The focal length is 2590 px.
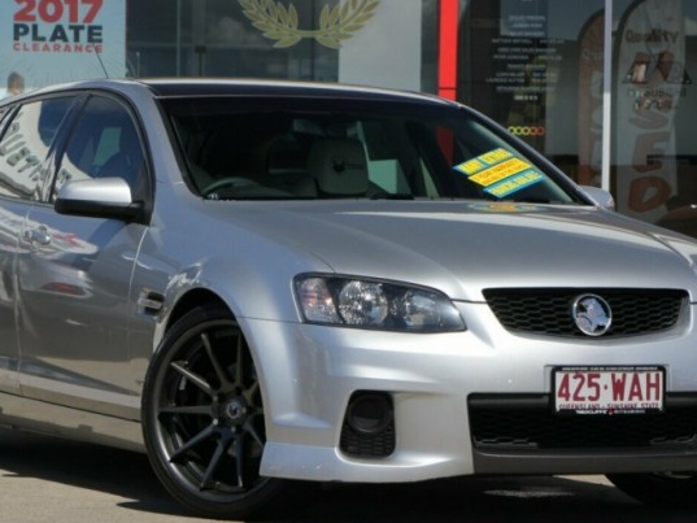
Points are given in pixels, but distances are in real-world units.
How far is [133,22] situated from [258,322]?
1637 centimetres

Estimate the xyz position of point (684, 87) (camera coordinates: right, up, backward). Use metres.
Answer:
(3.09, 1.60, -23.87)

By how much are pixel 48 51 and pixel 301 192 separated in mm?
15008

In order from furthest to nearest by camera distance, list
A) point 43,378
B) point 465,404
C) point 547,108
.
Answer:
point 547,108, point 43,378, point 465,404

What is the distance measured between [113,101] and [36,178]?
0.52m

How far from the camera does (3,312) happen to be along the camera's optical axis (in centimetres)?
965

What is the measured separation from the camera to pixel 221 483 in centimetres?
800

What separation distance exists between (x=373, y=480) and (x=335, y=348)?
0.41 m

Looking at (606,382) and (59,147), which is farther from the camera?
(59,147)

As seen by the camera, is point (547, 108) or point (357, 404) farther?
point (547, 108)

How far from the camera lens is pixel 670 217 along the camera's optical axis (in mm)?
24041

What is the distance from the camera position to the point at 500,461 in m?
7.63

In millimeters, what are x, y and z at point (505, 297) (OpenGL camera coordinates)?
(461, -107, -7611)

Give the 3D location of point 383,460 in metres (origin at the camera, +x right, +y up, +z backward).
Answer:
(0.10, -0.58, -7.58)

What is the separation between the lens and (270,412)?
7.64m

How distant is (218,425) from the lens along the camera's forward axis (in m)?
8.01

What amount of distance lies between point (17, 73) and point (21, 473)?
46.3ft

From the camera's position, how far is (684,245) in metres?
8.41

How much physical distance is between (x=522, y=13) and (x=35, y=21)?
14.5ft

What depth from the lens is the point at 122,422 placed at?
8659 millimetres

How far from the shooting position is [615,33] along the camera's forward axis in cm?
2383

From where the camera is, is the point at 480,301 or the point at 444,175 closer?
the point at 480,301

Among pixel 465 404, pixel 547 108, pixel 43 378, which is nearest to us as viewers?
pixel 465 404
